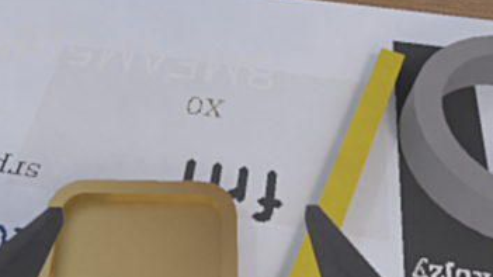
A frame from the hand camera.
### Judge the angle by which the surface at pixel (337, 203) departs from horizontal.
0 deg.

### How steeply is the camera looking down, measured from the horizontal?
56 deg.

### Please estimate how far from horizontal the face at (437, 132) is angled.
0 deg.

